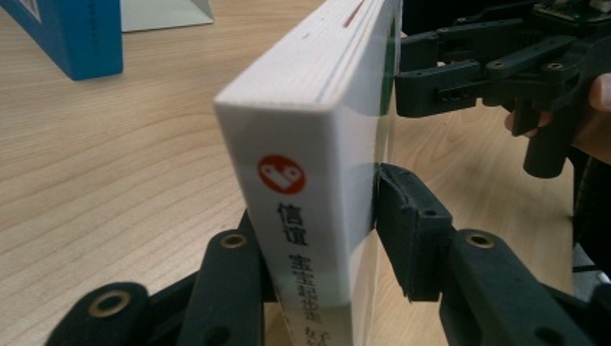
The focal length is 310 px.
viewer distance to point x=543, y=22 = 17.8 cm
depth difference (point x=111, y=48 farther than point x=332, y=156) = 12.7 cm
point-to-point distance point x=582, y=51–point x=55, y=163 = 24.9 cm
